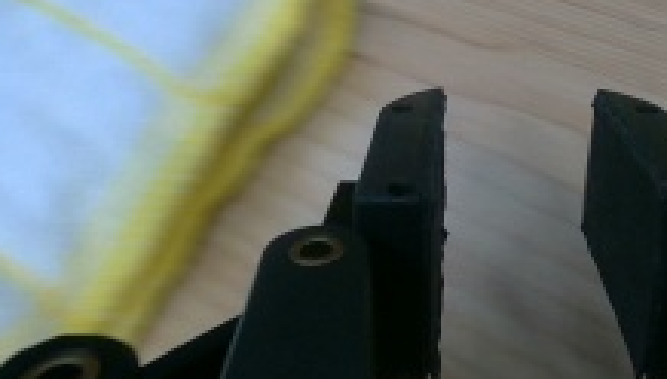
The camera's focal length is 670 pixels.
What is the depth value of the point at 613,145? 3.3 in
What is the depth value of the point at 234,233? 5.7 in
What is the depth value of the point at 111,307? 5.2 in
